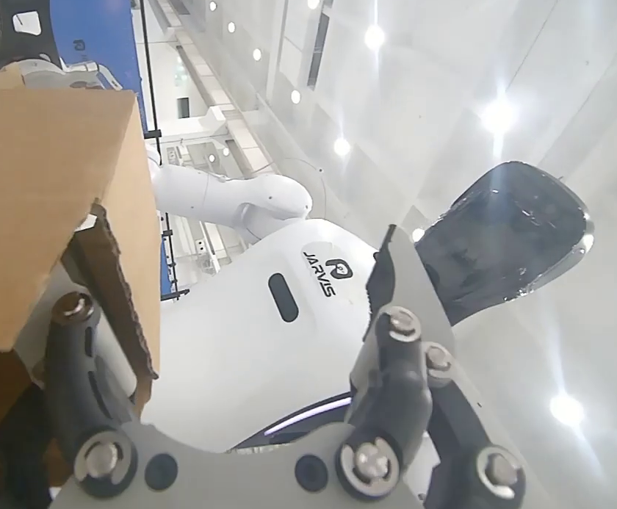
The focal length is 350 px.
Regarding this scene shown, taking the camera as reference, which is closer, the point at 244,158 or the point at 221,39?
the point at 244,158

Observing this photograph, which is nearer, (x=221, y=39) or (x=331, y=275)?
(x=331, y=275)

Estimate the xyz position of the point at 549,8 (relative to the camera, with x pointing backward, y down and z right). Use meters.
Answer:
(-3.420, -2.327, 2.310)

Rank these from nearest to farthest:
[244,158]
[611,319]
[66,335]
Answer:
[66,335], [611,319], [244,158]

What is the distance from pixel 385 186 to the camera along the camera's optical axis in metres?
5.30

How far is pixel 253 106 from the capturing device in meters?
6.85

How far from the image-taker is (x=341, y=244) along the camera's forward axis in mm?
493

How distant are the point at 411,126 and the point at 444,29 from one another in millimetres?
1142

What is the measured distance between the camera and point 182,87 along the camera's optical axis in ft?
19.78

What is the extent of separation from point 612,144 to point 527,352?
7.395 feet

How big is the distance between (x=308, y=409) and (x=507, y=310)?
4.63 metres

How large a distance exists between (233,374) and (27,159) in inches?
14.70

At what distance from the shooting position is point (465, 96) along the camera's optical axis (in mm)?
4133

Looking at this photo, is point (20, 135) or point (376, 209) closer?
point (20, 135)

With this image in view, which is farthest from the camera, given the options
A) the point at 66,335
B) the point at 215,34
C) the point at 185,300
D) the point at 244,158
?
the point at 215,34

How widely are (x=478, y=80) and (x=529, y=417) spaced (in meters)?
3.77

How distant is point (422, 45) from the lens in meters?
4.28

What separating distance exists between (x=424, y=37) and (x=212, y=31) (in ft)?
15.72

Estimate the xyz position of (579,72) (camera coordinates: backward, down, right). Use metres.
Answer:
(-3.495, -1.708, 2.556)

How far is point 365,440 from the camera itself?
0.07 metres

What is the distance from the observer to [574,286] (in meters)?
3.79

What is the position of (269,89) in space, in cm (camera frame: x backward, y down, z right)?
(-650.8, -317.4, -70.7)

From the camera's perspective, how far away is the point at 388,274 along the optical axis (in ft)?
0.39
